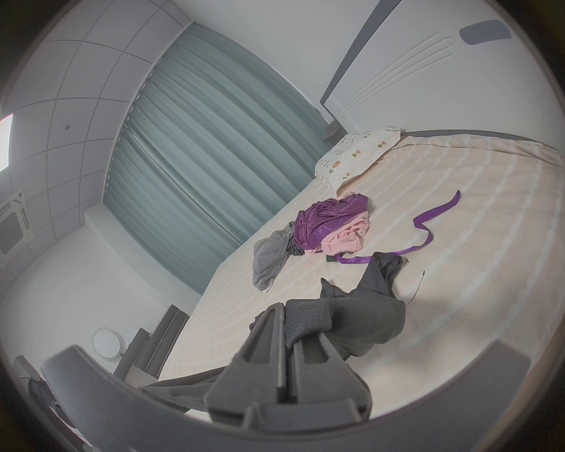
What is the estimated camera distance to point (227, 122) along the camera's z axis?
1346mm

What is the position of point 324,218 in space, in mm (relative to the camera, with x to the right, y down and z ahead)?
(131, -24, 460)

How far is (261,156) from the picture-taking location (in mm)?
1492

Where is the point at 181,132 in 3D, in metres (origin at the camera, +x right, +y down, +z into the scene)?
(-1.161, -1.076, 1.379)

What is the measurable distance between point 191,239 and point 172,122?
1555 mm

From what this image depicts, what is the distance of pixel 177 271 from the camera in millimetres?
2343

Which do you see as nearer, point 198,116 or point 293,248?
point 293,248

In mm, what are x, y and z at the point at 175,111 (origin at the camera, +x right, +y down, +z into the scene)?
(-1228, -1326, 1267)

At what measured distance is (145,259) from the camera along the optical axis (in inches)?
83.47

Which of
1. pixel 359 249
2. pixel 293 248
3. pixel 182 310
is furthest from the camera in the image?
pixel 182 310

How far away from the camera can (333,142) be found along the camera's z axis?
1332 millimetres

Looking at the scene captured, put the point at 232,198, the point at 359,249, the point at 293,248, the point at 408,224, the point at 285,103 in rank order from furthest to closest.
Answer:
the point at 232,198 > the point at 285,103 > the point at 293,248 > the point at 359,249 > the point at 408,224

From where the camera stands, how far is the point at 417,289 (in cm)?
18.9

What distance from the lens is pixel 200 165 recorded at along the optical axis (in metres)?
1.546

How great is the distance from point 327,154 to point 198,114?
4.761 feet

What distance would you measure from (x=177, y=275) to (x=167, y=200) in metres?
1.446

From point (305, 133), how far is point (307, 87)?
1.492 ft

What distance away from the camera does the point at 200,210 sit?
5.870 feet

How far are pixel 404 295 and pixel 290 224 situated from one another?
1.616ft

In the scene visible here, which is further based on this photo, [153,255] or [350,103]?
[153,255]

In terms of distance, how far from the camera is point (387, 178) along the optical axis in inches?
18.13

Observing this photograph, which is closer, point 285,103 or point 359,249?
point 359,249

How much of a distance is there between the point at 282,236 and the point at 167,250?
2447mm
